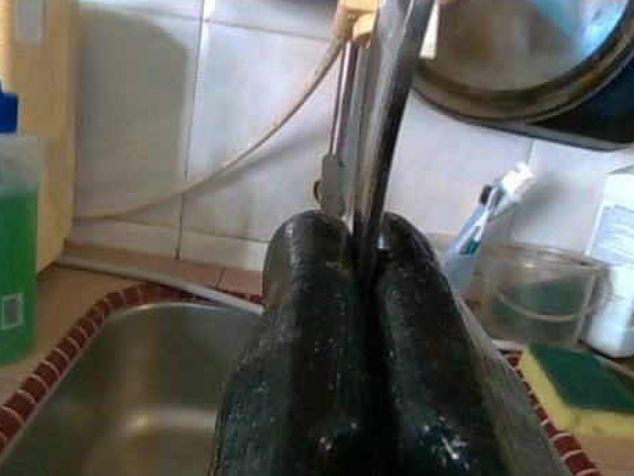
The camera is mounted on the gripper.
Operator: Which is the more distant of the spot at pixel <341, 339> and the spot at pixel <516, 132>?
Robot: spot at pixel <516, 132>
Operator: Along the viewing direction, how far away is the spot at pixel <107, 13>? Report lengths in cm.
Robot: 57.8
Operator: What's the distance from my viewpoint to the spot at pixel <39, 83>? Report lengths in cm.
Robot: 46.7
